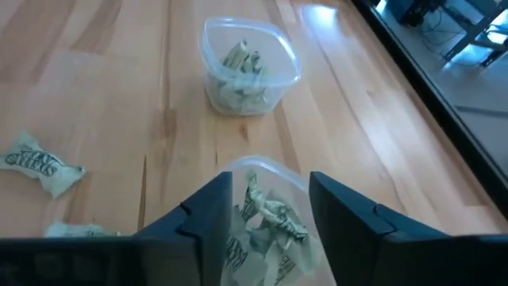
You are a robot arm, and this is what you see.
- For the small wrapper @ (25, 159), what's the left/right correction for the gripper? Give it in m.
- Just about 0.156 metres left.
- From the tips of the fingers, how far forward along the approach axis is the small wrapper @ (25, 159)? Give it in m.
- That'd be 0.054 metres.
